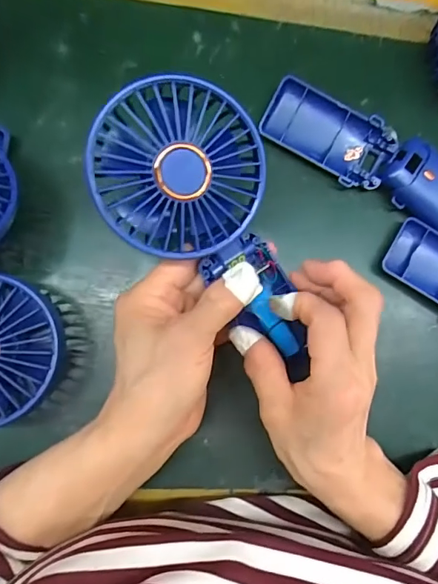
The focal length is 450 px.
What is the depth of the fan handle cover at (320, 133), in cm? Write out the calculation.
Edge pixels: (270, 100), (388, 160)
Real size ≈ 9.4 cm
Size in pixels = √((388 - 270)² + (160 - 100)²) = 132 px
Depth = focal length · real size / size in pixels = 450 · 9.4 / 132 = 32.0 cm
